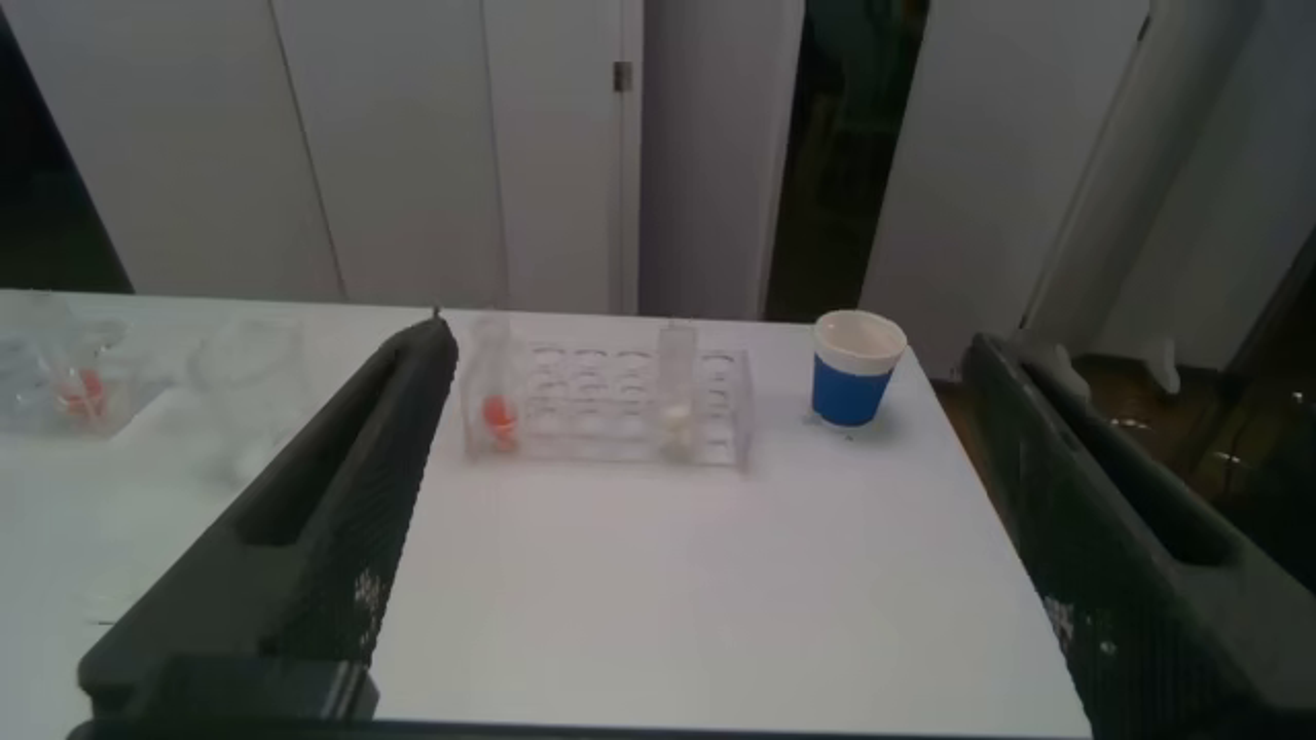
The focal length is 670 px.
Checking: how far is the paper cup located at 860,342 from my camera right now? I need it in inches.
The paper cup located at 860,342 sits about 23.0 inches away.

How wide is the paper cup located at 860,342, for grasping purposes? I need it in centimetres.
Probably around 6.4 centimetres.

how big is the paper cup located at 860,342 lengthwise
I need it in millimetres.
around 101 millimetres

